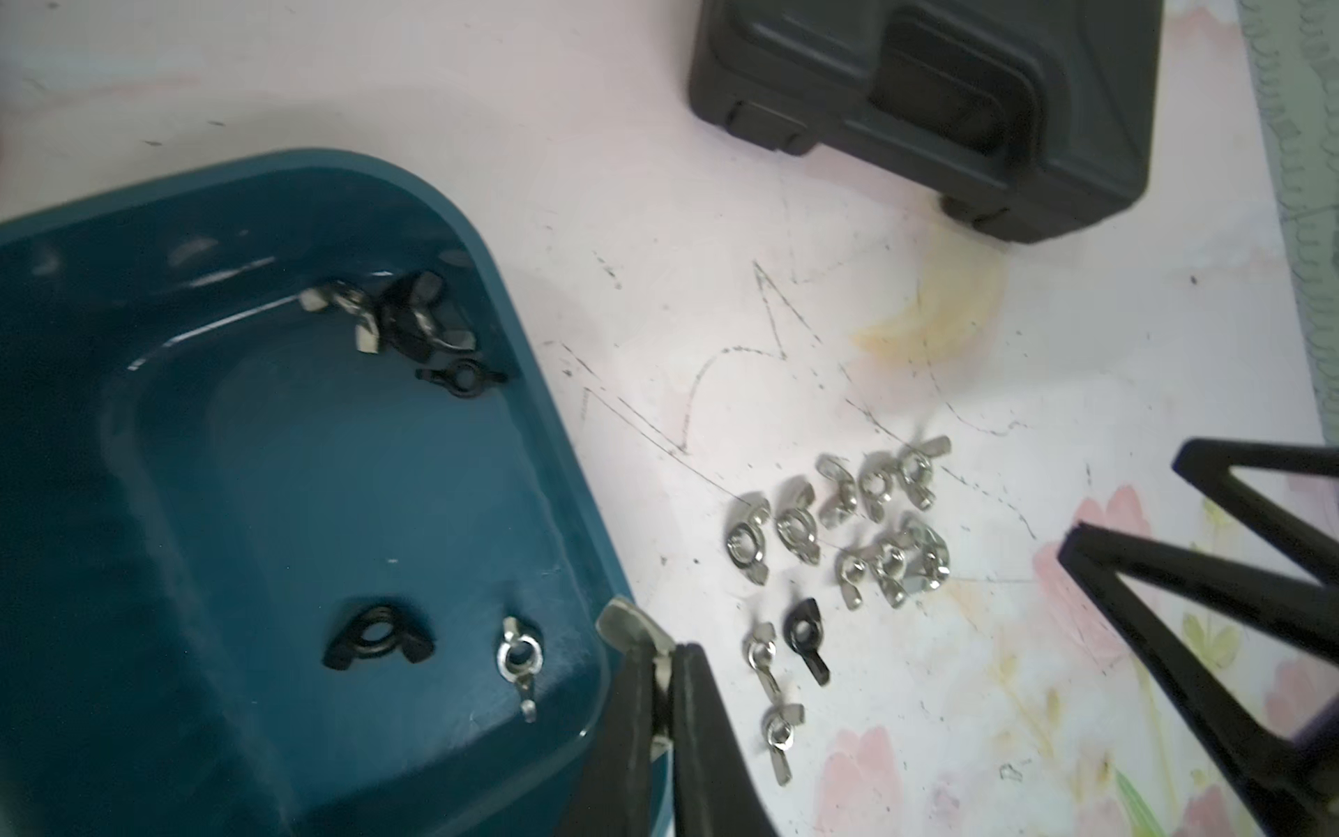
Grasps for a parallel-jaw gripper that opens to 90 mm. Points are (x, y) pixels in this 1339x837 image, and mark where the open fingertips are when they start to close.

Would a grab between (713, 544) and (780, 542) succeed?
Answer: Yes

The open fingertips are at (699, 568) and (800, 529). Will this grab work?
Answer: No

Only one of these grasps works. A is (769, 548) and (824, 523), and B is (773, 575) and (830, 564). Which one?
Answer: A

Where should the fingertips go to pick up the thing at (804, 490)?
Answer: [[771, 531], [826, 521]]

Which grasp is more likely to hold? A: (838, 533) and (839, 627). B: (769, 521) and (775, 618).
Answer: A

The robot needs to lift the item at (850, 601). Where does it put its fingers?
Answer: [[832, 535], [846, 629]]

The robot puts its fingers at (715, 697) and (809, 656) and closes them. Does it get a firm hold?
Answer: No

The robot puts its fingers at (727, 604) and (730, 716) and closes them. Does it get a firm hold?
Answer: No

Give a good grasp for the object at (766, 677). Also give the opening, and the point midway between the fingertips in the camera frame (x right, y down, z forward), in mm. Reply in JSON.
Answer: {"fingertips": [[762, 600], [764, 709]], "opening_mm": 50, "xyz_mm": [51, 115, 235]}

